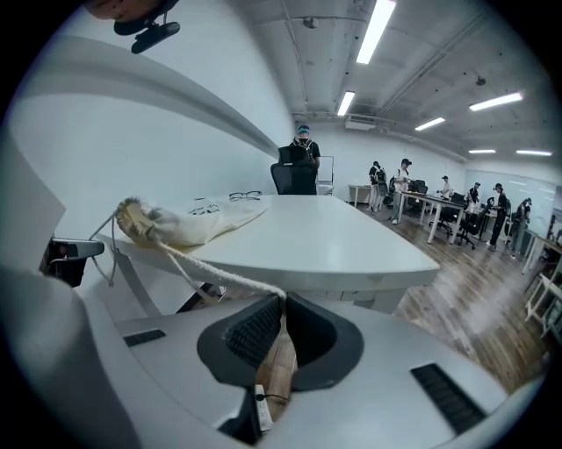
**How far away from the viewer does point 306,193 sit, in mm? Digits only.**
1333

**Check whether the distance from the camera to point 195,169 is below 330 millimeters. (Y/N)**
N

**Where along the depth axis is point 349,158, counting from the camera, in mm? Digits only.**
4322

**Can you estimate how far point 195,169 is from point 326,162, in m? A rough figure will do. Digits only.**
4.78

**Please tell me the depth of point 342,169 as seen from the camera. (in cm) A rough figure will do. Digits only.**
455

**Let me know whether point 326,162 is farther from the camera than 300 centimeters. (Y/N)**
Y

